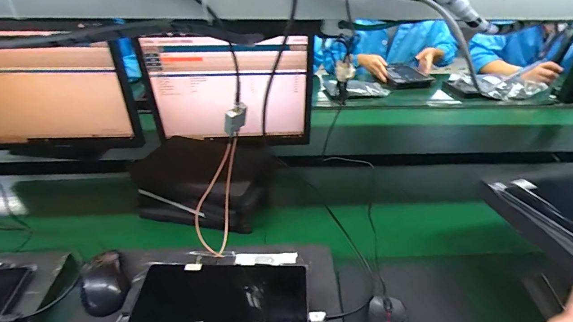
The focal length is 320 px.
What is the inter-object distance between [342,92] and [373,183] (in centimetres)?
42.2

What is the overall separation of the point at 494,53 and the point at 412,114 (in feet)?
2.02

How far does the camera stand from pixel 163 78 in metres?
0.67

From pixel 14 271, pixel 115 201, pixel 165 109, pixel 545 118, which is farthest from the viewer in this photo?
pixel 545 118

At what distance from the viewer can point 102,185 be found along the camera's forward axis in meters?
0.79

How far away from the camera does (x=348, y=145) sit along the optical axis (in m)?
1.07

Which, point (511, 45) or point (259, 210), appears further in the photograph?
point (511, 45)

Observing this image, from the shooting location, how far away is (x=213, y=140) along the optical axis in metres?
0.77

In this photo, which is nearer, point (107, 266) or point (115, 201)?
point (107, 266)

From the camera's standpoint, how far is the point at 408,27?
1328mm

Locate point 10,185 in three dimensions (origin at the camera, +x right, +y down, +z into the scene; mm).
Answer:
(-634, 57, 751)

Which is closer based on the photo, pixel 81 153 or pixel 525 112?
pixel 81 153

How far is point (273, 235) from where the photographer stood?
64.2cm

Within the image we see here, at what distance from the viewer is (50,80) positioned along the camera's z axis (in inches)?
26.94

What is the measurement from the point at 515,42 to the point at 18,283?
173.2 centimetres

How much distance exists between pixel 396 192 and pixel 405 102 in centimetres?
44.1

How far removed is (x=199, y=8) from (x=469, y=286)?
57.4 cm

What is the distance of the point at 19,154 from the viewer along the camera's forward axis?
2.564ft

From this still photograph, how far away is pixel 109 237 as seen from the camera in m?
0.61

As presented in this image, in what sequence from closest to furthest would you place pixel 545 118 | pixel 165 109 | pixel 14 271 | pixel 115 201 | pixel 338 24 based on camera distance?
1. pixel 338 24
2. pixel 14 271
3. pixel 165 109
4. pixel 115 201
5. pixel 545 118

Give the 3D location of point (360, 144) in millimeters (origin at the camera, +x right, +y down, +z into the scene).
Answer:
(249, -55, 1077)

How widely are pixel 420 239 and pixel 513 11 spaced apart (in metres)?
0.41

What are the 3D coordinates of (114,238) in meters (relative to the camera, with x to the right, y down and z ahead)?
(-0.321, 0.146, 0.607)
